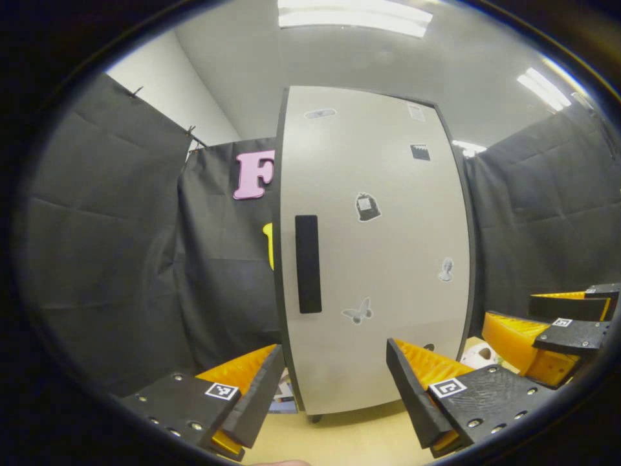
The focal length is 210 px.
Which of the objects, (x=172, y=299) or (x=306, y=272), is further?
(x=172, y=299)

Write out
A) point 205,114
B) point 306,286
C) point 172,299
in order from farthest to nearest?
point 205,114
point 172,299
point 306,286

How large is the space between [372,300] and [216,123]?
2550mm

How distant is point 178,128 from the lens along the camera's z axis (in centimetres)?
94.4

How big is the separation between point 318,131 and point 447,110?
2432mm

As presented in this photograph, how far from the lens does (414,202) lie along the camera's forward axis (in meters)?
0.356

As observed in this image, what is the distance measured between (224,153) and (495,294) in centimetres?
179.1

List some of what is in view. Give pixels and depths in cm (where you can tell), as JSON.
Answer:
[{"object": "grey cabinet door", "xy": [381, 258], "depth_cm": 34.0}, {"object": "black vertical handle", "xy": [308, 264], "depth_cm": 33.6}, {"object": "wooden table", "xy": [343, 434]}]

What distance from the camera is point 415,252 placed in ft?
1.123

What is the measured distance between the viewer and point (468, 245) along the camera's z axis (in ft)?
1.131

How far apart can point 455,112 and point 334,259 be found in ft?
8.745

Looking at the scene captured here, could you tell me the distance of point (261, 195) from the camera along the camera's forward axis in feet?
3.420

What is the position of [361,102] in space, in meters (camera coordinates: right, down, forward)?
(0.115, -0.361, 0.397)

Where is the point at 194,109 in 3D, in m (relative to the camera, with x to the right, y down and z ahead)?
(-1.178, -1.364, 1.445)

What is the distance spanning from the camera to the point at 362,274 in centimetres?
33.6

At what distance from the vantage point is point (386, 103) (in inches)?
15.79

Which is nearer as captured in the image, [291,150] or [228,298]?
[291,150]

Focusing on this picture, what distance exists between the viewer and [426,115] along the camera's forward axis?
398 millimetres
